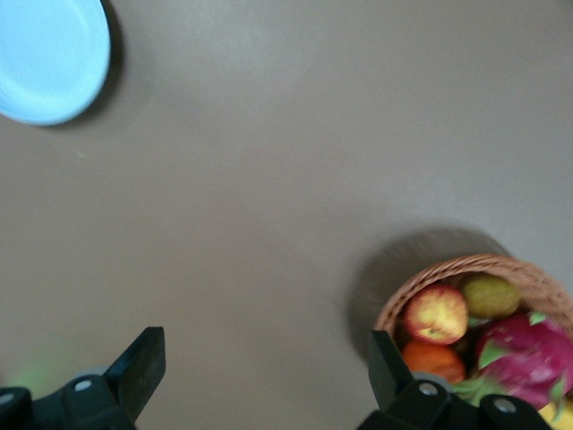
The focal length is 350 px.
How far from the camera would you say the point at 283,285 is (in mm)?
481

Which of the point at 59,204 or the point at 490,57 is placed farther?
the point at 59,204

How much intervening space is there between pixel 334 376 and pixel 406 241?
8.96 inches

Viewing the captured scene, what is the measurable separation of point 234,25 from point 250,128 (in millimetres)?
120

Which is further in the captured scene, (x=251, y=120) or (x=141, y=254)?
(x=141, y=254)

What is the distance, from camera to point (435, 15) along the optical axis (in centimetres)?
39.3

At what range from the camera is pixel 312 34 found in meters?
0.405

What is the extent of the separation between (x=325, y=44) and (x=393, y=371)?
1.272 ft

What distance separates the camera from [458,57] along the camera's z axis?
0.402 metres

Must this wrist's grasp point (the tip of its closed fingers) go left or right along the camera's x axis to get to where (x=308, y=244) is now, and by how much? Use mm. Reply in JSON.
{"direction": "right", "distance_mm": 36}

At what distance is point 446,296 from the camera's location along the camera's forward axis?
1.299 feet

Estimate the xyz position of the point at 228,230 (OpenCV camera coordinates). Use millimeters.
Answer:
(-81, 16, 467)

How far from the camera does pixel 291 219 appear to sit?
45.9 centimetres

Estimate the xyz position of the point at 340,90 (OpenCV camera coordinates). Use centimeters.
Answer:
(6.2, -15.5, 41.8)

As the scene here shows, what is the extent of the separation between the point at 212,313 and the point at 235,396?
0.141m

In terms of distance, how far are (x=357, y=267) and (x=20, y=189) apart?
47.2 cm

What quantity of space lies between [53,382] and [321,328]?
43.3cm

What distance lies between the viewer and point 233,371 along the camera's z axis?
1.700 ft

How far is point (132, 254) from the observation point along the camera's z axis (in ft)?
1.586

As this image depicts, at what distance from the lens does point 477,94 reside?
41.0 centimetres

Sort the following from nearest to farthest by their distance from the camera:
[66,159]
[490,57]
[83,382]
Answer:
[83,382] < [490,57] < [66,159]

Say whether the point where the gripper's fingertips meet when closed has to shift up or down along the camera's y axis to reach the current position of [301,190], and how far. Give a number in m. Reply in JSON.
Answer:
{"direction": "up", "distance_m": 0.099}

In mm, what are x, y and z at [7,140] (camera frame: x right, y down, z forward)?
(-372, -104, 454)

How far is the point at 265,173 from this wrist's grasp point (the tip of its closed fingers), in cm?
30.8

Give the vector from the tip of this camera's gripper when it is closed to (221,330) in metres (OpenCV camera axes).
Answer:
(-0.088, 0.099, 0.339)

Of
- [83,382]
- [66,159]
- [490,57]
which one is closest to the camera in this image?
[83,382]
